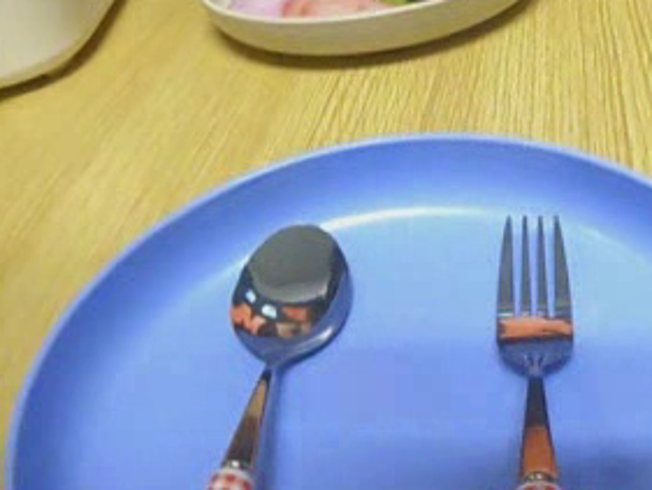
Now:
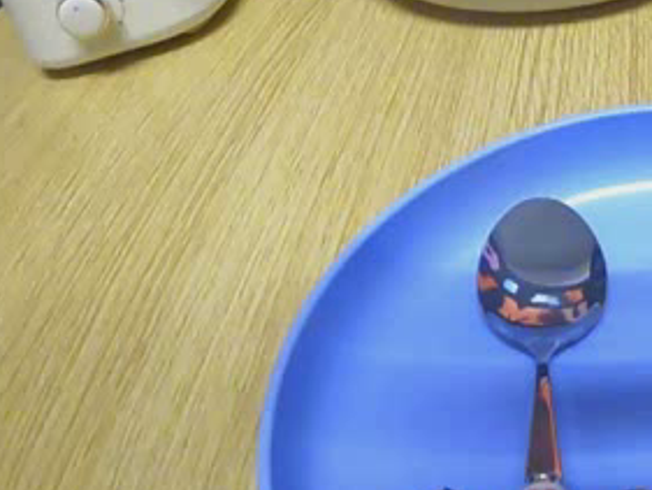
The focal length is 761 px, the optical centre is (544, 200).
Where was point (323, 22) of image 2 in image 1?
[166, 64]
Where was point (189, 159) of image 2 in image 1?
[26, 188]
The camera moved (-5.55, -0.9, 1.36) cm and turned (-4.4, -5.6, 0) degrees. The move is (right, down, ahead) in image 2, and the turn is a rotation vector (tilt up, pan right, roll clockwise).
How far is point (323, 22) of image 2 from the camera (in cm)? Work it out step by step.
Same point in image 1: (166, 64)
Lens distortion: too large to triangulate
Depth by eye ≈ 36.9 cm
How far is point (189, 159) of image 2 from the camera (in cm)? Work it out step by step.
Same point in image 1: (26, 188)
Lens distortion: too large to triangulate
Depth by eye ≈ 28.9 cm
